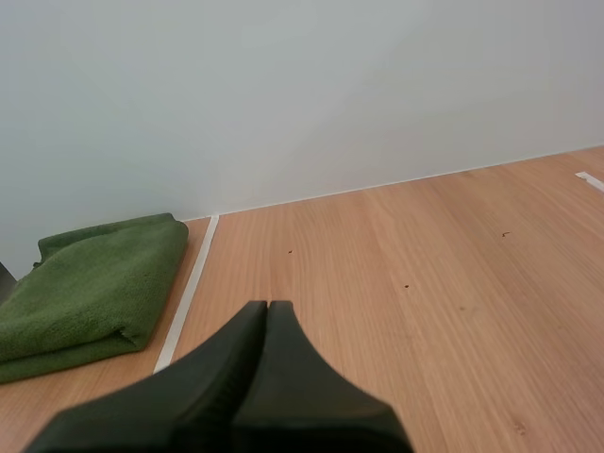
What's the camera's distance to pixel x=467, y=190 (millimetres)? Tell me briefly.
Looks like 434 mm.
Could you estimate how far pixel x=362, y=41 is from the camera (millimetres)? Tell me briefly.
Looks like 395 mm.
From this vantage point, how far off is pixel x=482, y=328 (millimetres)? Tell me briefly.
That's 266 mm.
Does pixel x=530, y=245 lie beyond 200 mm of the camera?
yes
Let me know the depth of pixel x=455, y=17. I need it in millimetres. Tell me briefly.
It's about 385 mm away.
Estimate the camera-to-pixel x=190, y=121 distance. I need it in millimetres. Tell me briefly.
Depth: 435 mm.
